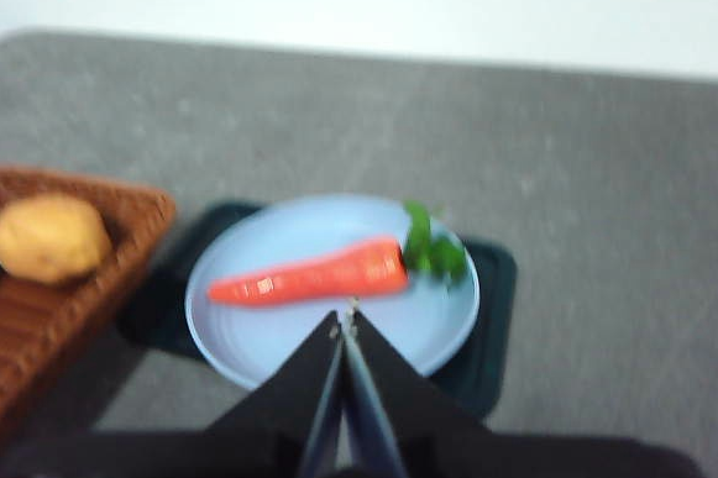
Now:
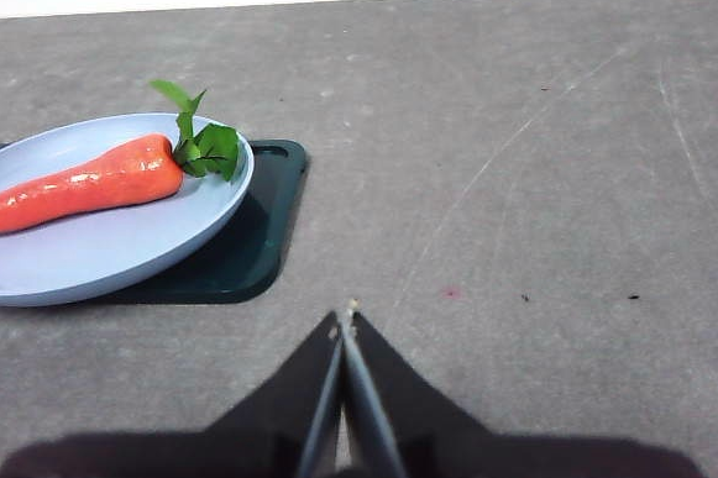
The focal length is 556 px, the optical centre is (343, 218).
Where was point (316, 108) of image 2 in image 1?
[519, 203]
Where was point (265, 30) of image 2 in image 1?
[458, 93]
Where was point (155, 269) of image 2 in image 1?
hidden
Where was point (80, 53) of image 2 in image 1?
[288, 98]
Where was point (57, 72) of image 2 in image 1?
[270, 117]
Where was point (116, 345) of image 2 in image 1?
hidden
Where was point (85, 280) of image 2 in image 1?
hidden
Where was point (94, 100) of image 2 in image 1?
[306, 157]
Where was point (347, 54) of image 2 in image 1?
[546, 139]
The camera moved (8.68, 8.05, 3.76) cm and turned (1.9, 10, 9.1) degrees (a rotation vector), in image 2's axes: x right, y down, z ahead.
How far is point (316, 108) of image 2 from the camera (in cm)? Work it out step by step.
Same point in image 1: (519, 203)
Lens distortion: small
Without the rotation = (519, 203) rotated by (-1.9, -10, -9.1) degrees = (414, 203)
Shift in x = 414 - 316 = 98 px
Pixels from centre = 414 - 343 = 71 px
Depth = (focal length * move right - pixels from centre * move ahead) / shift = (556 * 8.68 - 71 * 3.76) / 98 = (4826.08 - 266.96) / 98 = 4559.12 / 98 = 46.5 cm
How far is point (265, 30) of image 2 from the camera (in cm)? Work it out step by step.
Same point in image 1: (458, 93)
Lens distortion: small
Without the rotation = (458, 93) rotated by (-1.9, -10, -9.1) degrees = (340, 106)
Shift in y = 106 - 30 = 76 px
Pixels from centre = 106 - 218 = -112 px
Depth = (focal length * move down - pixels from centre * move ahead) / shift = (556 * 8.05 - (-112) * 3.76) / 76 = (4475.8 - (-421.12)) / 76 = 4896.92 / 76 = 64.4 cm
